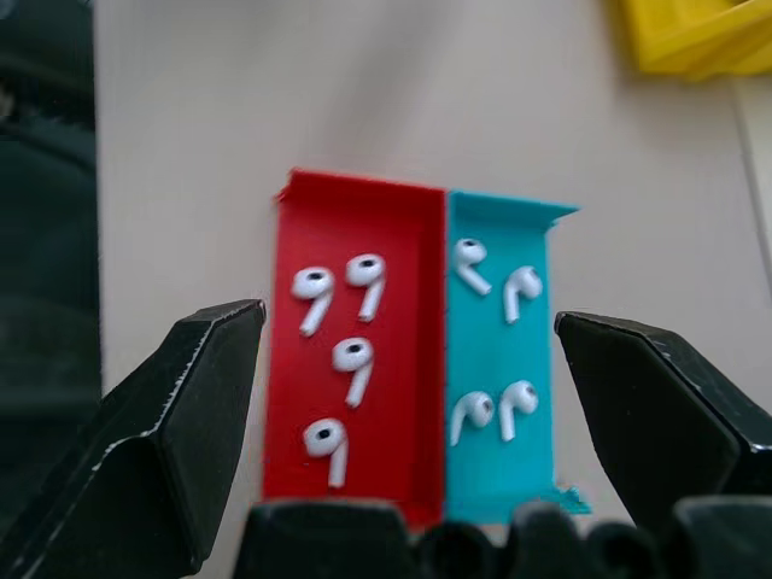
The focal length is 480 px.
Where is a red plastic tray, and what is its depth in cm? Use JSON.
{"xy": [335, 217], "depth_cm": 23.2}
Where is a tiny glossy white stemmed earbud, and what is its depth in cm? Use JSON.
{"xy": [521, 397], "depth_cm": 23.7}
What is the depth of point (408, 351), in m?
0.232
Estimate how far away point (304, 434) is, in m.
0.211
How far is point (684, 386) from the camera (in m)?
0.065
